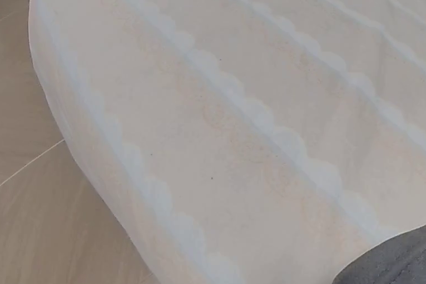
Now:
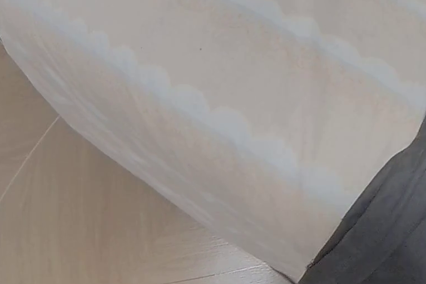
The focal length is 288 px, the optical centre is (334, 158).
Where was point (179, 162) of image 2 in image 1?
[165, 281]
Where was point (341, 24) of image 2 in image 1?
[365, 179]
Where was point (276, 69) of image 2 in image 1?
[285, 224]
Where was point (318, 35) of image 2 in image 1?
[339, 190]
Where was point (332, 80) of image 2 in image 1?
[342, 248]
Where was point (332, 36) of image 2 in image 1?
[353, 194]
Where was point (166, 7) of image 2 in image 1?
[187, 113]
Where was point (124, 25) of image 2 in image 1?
[140, 119]
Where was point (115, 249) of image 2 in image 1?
out of view
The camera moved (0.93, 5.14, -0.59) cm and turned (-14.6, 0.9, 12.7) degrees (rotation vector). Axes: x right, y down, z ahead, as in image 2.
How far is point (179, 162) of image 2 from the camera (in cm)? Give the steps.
In image 1: (165, 281)
Lens distortion: too large to triangulate
Depth by eye ≈ 16.8 cm
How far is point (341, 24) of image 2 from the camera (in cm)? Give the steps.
In image 1: (365, 179)
Lens distortion: too large to triangulate
Depth by eye ≈ 17.6 cm
